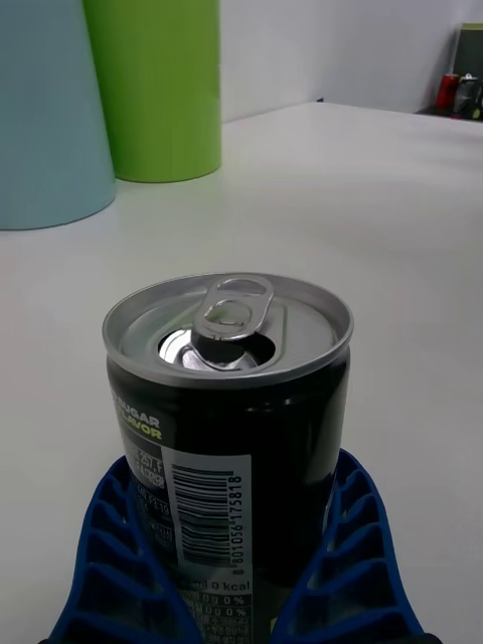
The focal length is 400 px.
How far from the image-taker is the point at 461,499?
6.44 inches

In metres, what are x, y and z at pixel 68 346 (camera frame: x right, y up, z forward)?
(-0.105, -0.014, 0.241)

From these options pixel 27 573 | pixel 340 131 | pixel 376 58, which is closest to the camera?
pixel 27 573

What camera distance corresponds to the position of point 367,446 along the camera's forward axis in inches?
7.24

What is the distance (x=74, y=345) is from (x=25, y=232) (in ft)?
0.62

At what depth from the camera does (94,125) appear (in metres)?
0.37

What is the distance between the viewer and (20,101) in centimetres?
31.3

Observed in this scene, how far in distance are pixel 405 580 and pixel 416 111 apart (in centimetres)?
152.5

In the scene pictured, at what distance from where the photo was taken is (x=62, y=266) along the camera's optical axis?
31.8cm

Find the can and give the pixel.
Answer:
(229, 403)

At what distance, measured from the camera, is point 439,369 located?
222mm

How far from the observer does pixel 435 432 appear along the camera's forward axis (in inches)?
7.46

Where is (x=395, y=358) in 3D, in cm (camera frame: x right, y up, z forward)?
(9.1, -2.0, 23.0)

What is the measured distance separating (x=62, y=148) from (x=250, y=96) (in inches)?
19.60

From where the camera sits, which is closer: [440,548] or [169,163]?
[440,548]

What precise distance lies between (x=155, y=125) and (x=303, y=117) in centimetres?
42.6

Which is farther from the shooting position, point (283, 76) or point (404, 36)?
point (404, 36)

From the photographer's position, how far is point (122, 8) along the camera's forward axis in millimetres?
363
